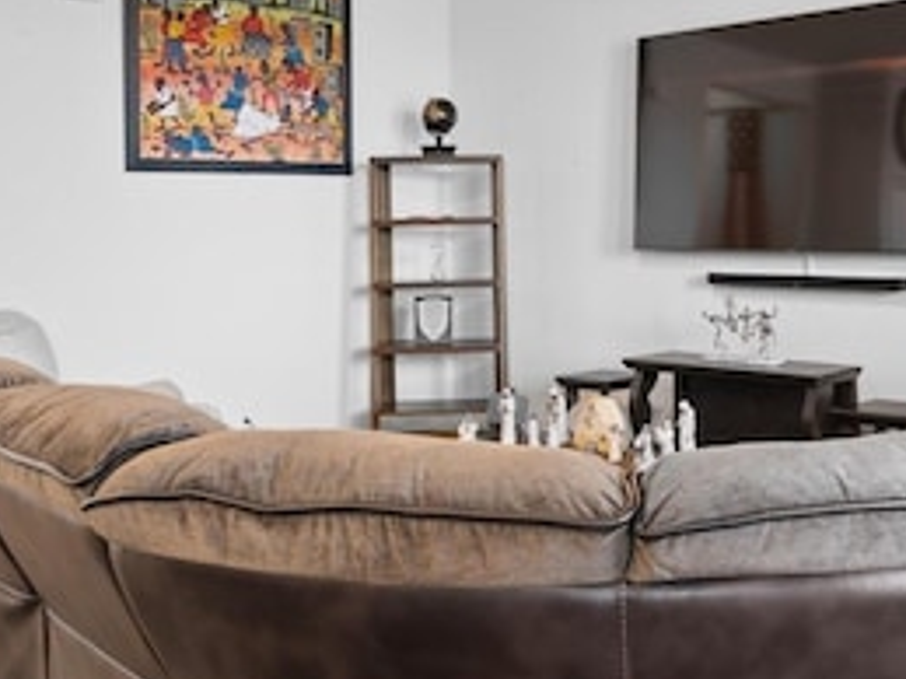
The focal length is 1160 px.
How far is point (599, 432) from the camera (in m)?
3.244
